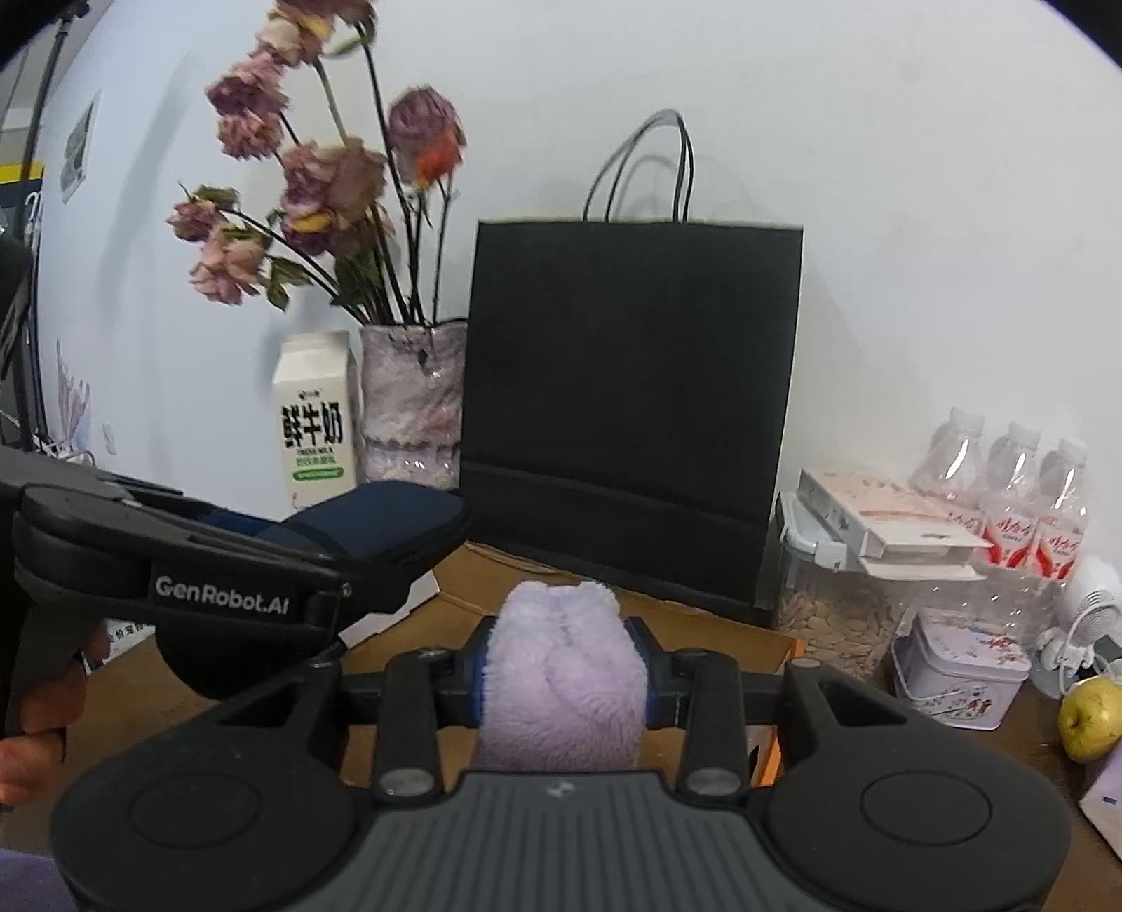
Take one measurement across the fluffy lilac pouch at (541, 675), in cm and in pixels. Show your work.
True size ≈ 3.3 cm
Endpoints: (482, 674), (647, 679)
Size in pixels = √((647 − 482)² + (679 − 674)²) = 165 px
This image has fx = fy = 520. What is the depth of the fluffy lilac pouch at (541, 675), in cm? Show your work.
Depth = focal length × true size / size in pixels = 520 × 3.3 / 165 = 10.4 cm
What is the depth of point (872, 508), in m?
0.31
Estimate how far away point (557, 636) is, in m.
0.11
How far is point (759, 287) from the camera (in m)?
0.28
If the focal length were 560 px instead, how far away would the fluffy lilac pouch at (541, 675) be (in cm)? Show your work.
Depth = focal length × true size / size in pixels = 560 × 3.3 / 165 = 11.2 cm
